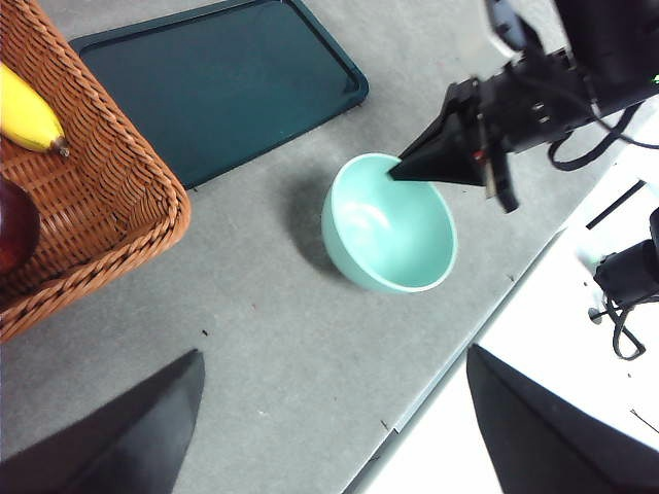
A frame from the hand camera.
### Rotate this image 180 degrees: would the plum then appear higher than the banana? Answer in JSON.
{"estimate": "yes"}

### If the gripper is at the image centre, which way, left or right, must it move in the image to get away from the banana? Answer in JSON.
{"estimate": "right"}

